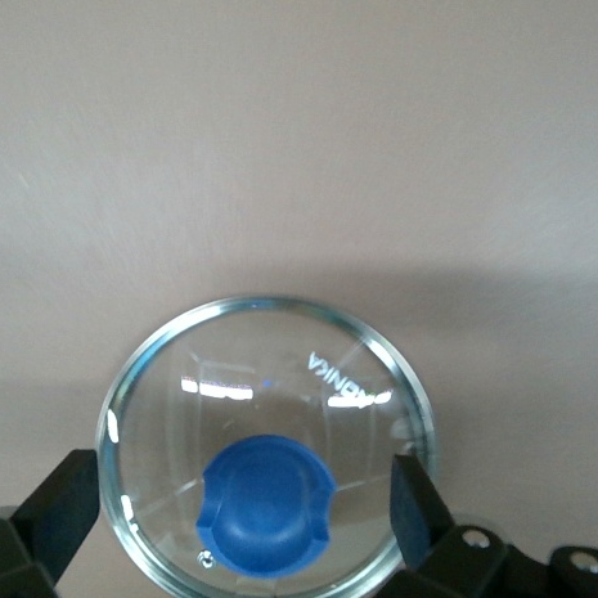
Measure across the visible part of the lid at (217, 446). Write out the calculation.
Real size ≈ 17.1 cm
Endpoints: (98, 445), (433, 448)
Size in pixels = √((433 - 98)² + (448 - 445)²) = 335 px
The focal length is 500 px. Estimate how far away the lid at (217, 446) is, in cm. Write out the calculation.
Depth = focal length × real size / size in pixels = 500 × 17.1 / 335 = 25.5 cm
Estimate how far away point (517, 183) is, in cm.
25.0
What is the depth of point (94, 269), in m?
0.251
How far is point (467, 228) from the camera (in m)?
0.251
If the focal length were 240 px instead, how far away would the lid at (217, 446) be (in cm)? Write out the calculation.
Depth = focal length × real size / size in pixels = 240 × 17.1 / 335 = 12.3 cm
